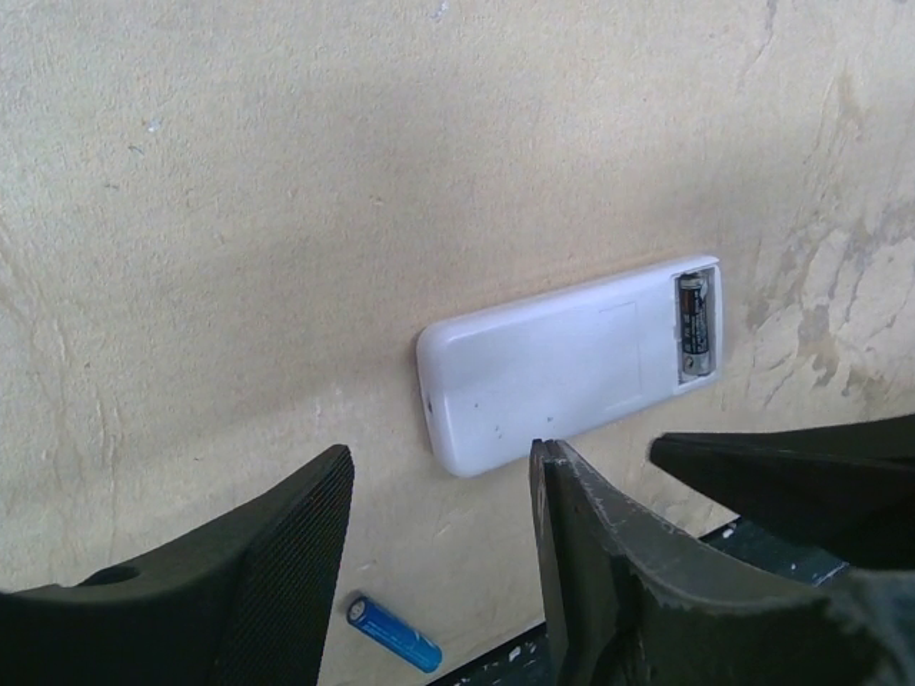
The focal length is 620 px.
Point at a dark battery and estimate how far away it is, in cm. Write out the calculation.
Location: (689, 285)
Edges: (692, 273), (696, 376)
Span in the image = sqrt((696 - 692)**2 + (376 - 273)**2) = 103 px
Actual span ~ 4.2 cm
Distance from the camera = focal length * actual span / span in the image = 620 * 4.2 / 103 = 25.3 cm
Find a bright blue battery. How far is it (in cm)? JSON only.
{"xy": [369, 618], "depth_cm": 21.3}
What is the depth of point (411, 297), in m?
0.203
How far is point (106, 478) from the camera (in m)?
0.171
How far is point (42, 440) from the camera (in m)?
0.162
